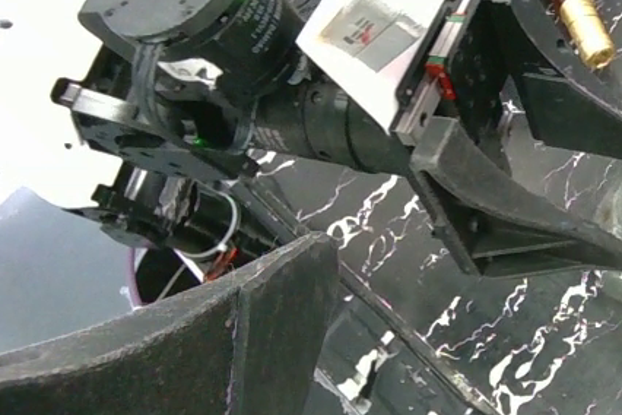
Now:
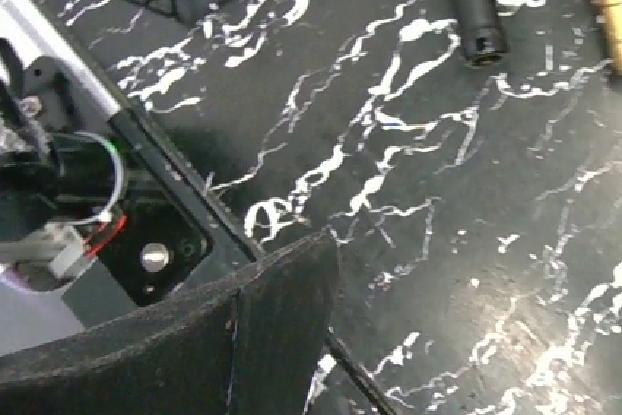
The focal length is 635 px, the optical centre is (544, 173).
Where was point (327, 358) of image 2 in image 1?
[387, 334]
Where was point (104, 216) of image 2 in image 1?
[221, 247]
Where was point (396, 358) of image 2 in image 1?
[443, 320]
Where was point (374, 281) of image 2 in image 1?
[423, 263]
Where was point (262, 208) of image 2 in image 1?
[337, 226]
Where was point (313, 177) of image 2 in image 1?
[375, 196]
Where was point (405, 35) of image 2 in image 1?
hidden
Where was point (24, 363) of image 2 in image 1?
on the gripper
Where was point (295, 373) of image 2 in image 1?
on the gripper
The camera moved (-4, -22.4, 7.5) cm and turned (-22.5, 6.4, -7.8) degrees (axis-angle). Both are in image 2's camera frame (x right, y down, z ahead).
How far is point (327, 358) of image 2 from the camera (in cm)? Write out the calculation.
Match in image 1: (387, 334)
Lens distortion: small
With the camera's turn undone = (387, 334) rotated by (22.5, -6.4, 7.8) degrees = (308, 54)
Shift in y = 54 - 358 = -304 px
Pixels from centre = 54 - 173 = -119 px
Depth = (focal length × move down - pixels from centre × move ahead) / shift = (635 × (-22.4) - (-119) × 7.5) / (-304) = (-14224 - (-892.5)) / (-304) = -13331.5 / (-304) = 43.9 cm
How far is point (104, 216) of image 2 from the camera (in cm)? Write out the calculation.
Match in image 1: (221, 247)
Lens distortion: small
With the camera's turn undone = (221, 247) rotated by (22.5, -6.4, 7.8) degrees = (117, -67)
Shift in y = -67 - 216 = -283 px
Pixels from centre = -67 - 173 = -240 px
Depth = (focal length × move down - pixels from centre × move ahead) / shift = (635 × (-22.4) - (-240) × 7.5) / (-283) = (-14224 - (-1800)) / (-283) = -12424 / (-283) = 43.9 cm
